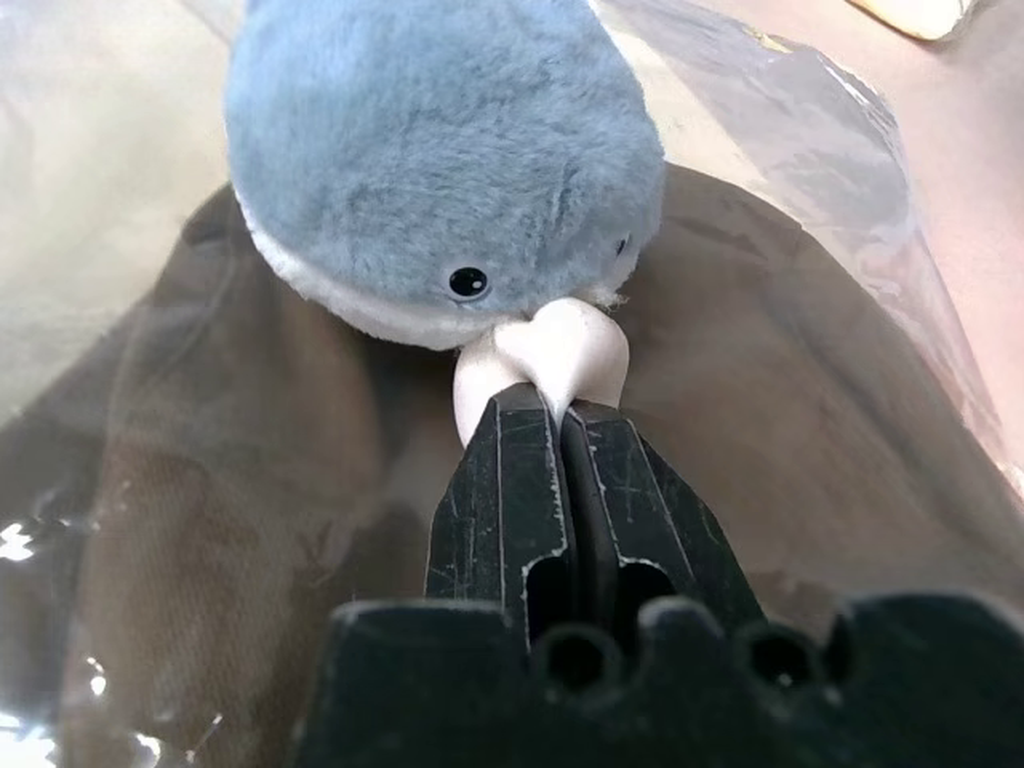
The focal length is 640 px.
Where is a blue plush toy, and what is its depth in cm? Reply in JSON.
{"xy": [436, 162], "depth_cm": 9.4}
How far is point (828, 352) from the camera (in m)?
0.153
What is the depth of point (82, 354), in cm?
12.7
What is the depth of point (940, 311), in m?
0.201
